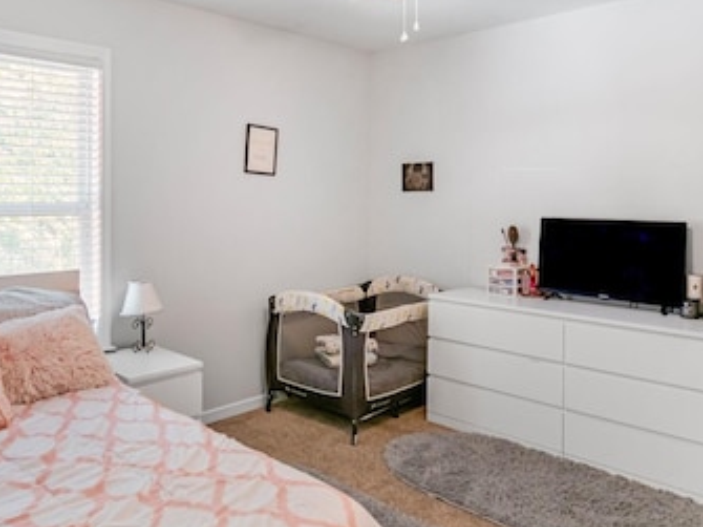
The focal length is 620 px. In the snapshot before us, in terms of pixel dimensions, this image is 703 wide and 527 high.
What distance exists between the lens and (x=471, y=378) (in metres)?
3.85

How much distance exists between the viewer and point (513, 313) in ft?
12.0

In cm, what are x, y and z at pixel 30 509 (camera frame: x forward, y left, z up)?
(154, 81, -61)

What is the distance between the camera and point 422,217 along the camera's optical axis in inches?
179

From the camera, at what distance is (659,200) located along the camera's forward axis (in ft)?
11.9

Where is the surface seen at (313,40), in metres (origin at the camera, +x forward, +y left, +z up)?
(4.25, 0.27, 1.57)

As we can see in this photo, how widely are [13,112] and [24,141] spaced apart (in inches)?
5.9

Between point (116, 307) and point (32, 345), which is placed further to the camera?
point (116, 307)

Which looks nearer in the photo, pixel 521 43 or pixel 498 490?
pixel 498 490

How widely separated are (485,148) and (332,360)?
1713 millimetres

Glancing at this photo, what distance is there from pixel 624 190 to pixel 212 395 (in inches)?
105

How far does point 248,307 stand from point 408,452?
1.29 m

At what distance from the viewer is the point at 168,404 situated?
9.89 feet

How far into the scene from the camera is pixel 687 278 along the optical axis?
352 cm

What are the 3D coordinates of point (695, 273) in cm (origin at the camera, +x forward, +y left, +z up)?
(352, -175, -3)

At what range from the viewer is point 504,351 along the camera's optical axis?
3707 mm

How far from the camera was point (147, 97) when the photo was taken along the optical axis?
10.8 ft

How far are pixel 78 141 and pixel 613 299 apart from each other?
9.98ft

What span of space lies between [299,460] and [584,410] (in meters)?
1.48

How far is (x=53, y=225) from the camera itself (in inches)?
118

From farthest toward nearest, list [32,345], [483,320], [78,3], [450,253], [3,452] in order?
[450,253] → [483,320] → [78,3] → [32,345] → [3,452]

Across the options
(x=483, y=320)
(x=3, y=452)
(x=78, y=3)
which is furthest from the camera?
(x=483, y=320)
